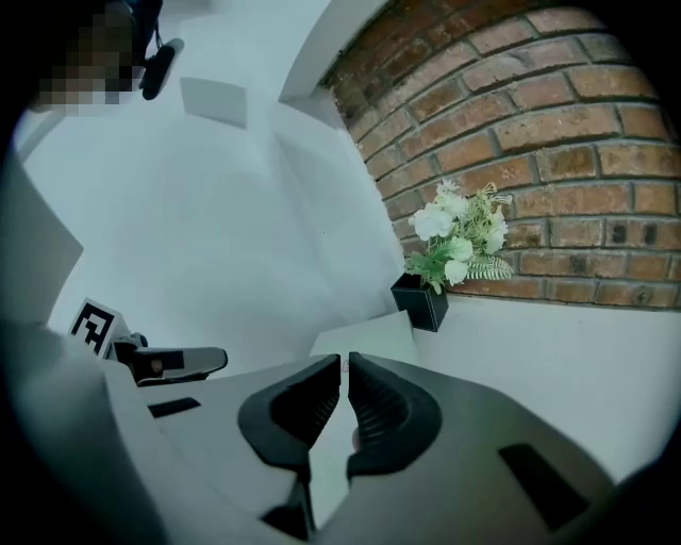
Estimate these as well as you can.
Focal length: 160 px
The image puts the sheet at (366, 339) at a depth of 0.341 metres.
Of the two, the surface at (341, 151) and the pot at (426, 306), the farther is the surface at (341, 151).
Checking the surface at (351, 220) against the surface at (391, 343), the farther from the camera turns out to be the surface at (351, 220).
